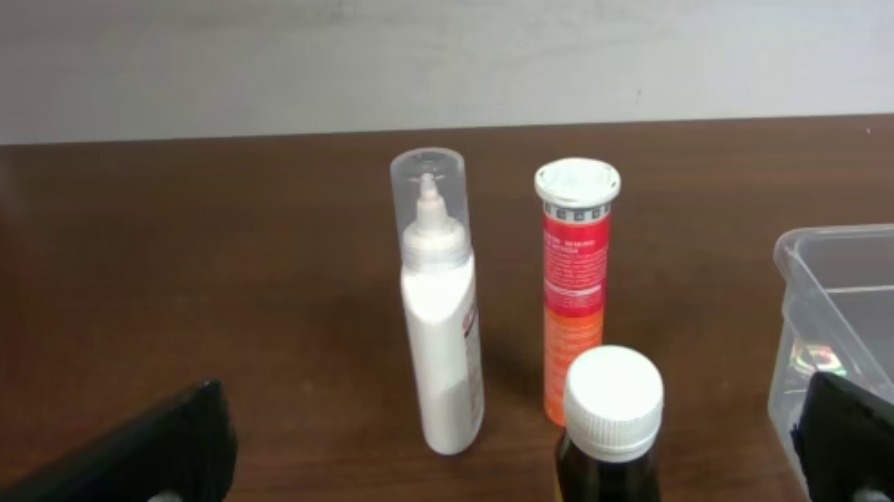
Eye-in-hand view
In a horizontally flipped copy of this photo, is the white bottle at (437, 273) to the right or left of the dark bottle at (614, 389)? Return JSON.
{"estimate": "right"}
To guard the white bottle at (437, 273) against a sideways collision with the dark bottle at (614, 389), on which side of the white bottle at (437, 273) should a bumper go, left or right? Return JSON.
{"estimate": "right"}
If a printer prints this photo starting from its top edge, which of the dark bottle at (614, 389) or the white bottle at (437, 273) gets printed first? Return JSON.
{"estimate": "the white bottle"}
